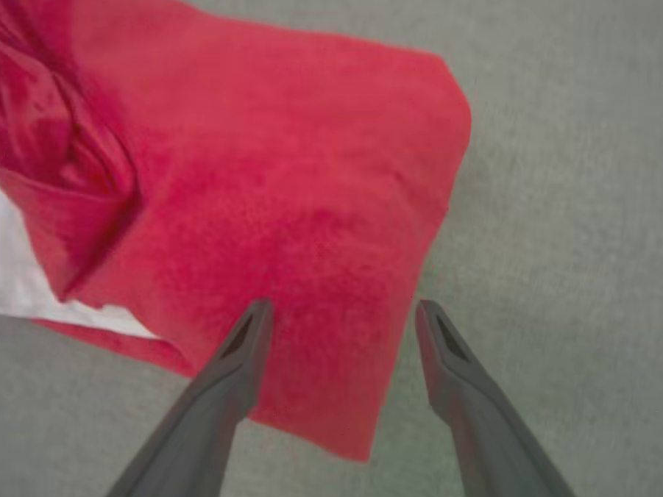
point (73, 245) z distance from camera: 0.124 m.
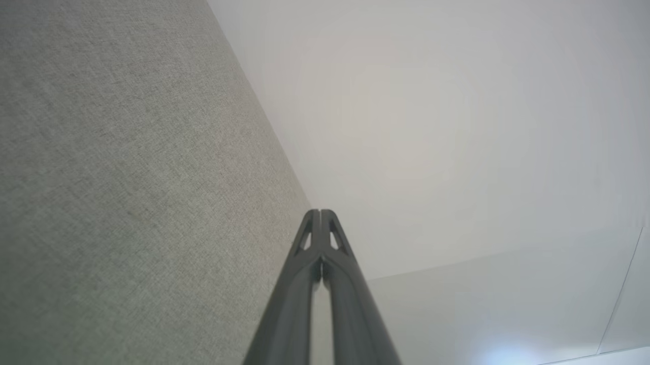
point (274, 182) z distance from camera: 0.346 m.
